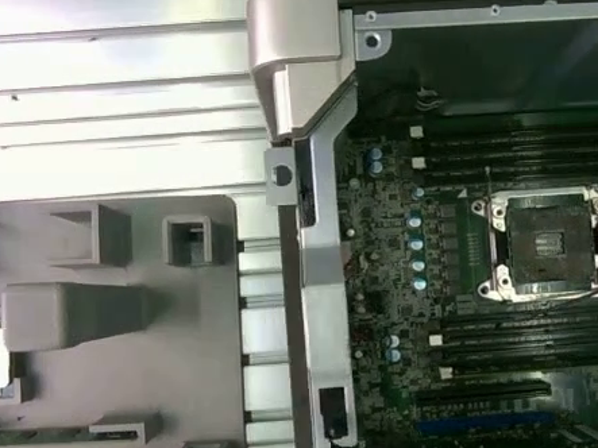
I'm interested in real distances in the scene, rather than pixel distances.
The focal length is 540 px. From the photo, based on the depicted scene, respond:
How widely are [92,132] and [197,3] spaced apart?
120 mm

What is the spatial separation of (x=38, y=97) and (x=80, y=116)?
3.3cm

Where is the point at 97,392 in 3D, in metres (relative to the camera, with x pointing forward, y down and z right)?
(0.364, 0.115, -0.137)

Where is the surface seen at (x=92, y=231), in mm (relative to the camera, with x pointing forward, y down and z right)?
(339, 5, -128)

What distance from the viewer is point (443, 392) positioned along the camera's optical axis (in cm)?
34.2

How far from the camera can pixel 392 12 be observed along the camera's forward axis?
21.9 cm

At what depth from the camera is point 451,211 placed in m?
0.353

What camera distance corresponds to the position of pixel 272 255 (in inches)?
14.86

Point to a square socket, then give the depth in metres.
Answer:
[547, 246], 0.351 metres

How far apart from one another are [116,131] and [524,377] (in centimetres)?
33.0

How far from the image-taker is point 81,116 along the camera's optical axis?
0.394 metres

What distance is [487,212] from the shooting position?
0.355 meters

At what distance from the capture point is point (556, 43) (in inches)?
9.83

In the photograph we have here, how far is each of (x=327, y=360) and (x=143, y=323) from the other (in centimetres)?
20.2

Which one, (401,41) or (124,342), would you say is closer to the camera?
(401,41)

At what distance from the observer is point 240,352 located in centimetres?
36.7

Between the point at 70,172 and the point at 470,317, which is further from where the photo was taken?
the point at 70,172

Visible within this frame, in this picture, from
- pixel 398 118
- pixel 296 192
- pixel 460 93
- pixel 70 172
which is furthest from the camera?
pixel 70 172
